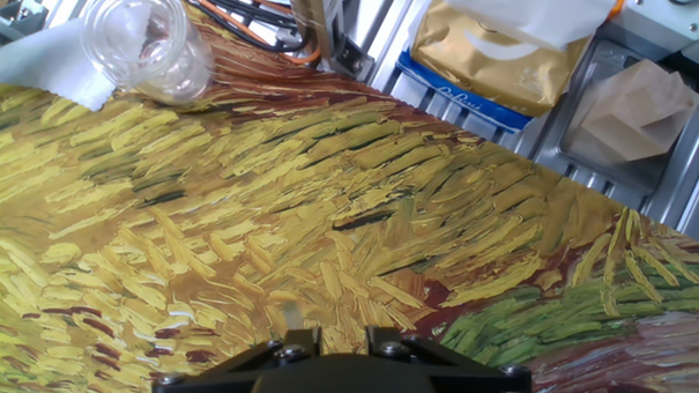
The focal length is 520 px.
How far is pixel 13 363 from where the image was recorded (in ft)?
1.66

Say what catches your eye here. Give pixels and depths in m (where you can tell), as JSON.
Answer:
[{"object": "gold bag", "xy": [499, 52], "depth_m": 0.442}, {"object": "beaker", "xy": [148, 39]}, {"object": "small cardboard box", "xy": [627, 110], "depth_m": 0.438}, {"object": "rod", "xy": [290, 314], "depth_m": 0.509}]

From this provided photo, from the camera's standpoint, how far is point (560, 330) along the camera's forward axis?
50.7cm

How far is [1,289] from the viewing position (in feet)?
1.67

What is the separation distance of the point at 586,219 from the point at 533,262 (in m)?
0.07

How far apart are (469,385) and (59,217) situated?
503 mm

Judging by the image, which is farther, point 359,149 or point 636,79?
point 359,149

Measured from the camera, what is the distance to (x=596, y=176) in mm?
518

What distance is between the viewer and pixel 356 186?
51.5 centimetres

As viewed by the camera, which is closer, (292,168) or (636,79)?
(636,79)

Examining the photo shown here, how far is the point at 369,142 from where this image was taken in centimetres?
51.8

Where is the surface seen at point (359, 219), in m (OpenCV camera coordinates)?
(0.010, 0.022, 0.514)

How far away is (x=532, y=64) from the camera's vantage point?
43.9 cm

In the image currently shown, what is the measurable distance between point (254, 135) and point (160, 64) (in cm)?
12.4

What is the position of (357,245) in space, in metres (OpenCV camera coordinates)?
(0.008, 0.048, 0.512)

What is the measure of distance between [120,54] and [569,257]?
1.479 ft

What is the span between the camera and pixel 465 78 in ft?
1.49
